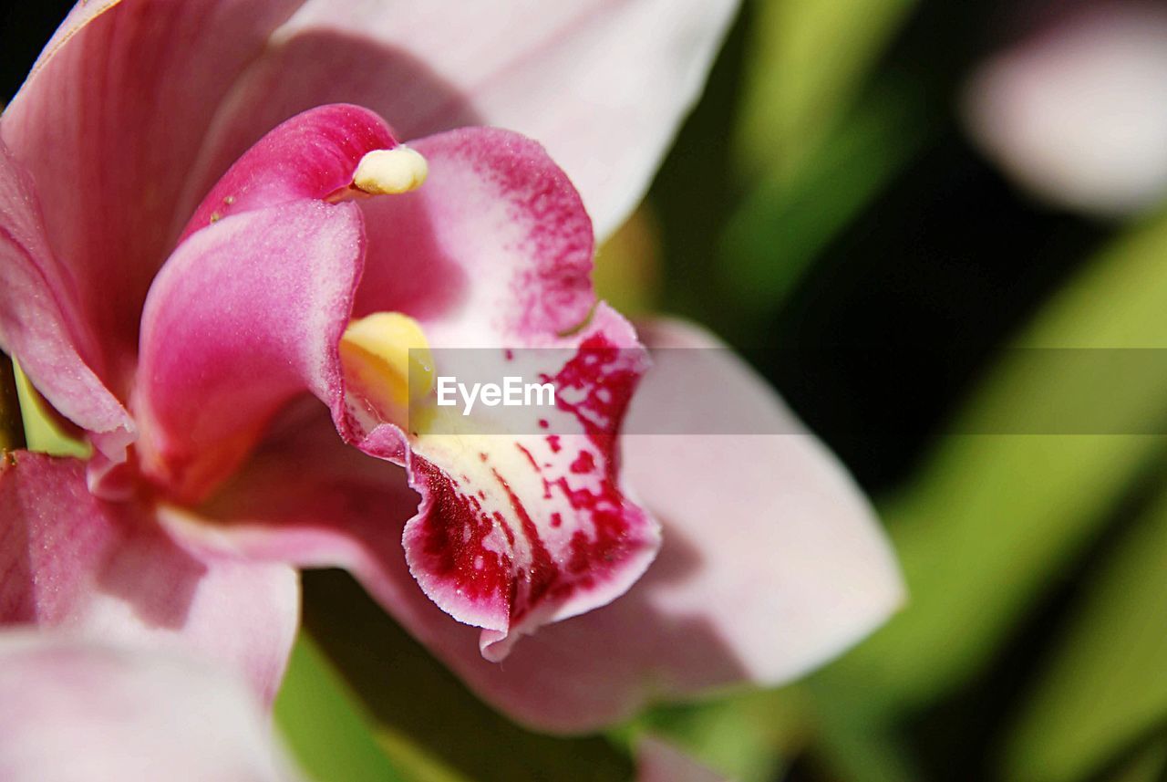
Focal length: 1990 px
Looking through the camera, the pink petal @ [698, 580] is about 0.13m away.
